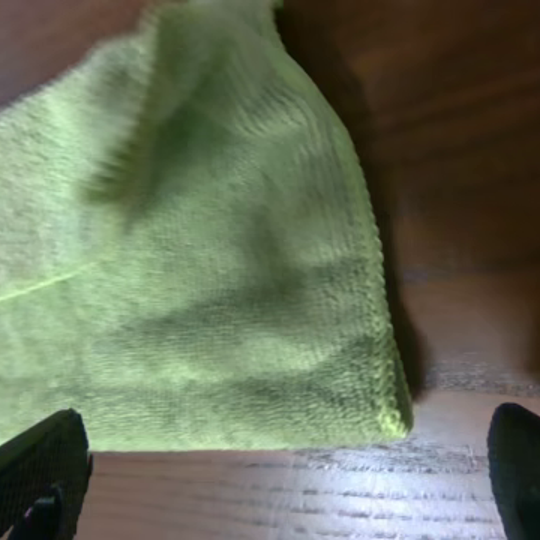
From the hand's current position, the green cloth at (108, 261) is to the left.
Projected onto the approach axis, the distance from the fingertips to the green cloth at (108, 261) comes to 6.3 cm.
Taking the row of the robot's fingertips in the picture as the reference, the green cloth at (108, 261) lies above it.
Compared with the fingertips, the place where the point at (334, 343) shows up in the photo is higher.
